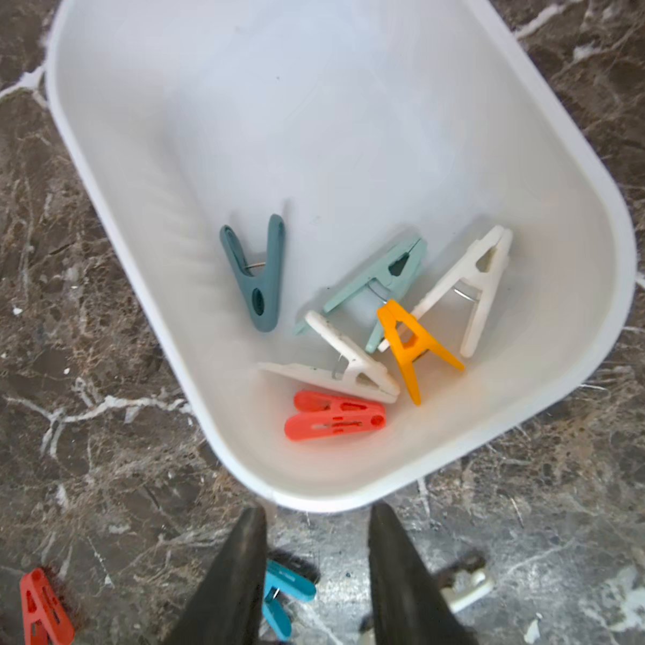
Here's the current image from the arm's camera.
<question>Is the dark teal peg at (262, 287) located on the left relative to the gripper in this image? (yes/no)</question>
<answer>Yes</answer>
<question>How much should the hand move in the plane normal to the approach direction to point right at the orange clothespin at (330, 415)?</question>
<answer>0.6 cm right and 2.5 cm down</answer>
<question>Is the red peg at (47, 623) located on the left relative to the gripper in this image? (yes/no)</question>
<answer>Yes</answer>
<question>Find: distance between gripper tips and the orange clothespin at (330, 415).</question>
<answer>7.5 cm</answer>
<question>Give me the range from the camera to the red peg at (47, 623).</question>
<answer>22.8 cm</answer>
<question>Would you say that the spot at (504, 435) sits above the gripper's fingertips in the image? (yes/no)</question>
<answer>Yes</answer>
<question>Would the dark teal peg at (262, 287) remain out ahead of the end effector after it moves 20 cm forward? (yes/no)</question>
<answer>No</answer>
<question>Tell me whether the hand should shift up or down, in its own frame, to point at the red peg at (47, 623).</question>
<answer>Down</answer>
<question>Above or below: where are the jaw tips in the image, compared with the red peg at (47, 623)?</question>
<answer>Above</answer>
